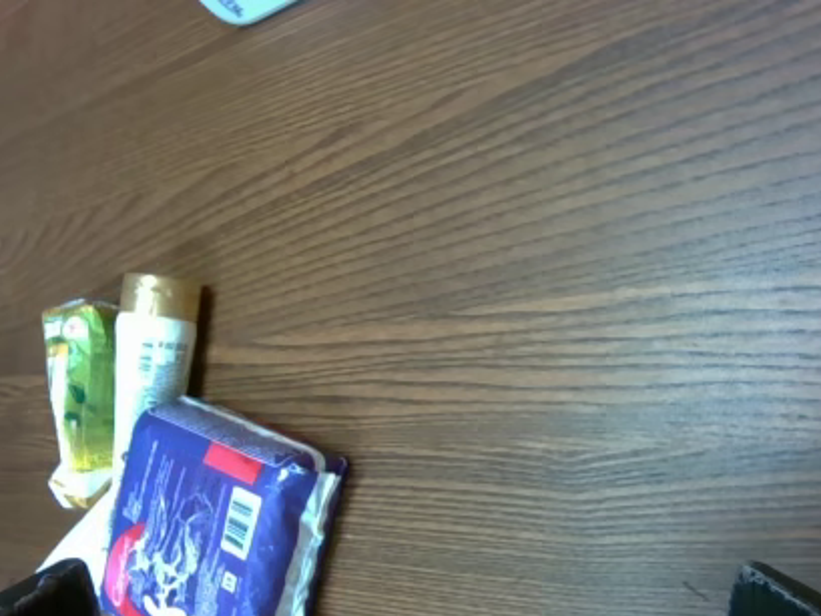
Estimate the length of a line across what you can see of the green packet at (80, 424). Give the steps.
Actual span ~ 13.4 cm
Edge pixels: (80, 299), (80, 506)
Span in the image = 506 - 299 = 207 px
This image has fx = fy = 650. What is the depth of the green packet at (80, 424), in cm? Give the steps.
Depth = focal length * actual span / span in the image = 650 * 13.4 / 207 = 42.1 cm
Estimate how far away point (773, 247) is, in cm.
26.8
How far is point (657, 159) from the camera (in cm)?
29.4
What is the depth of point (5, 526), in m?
0.528
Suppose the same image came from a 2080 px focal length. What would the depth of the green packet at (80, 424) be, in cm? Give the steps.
Depth = focal length * actual span / span in the image = 2080 * 13.4 / 207 = 134.6 cm
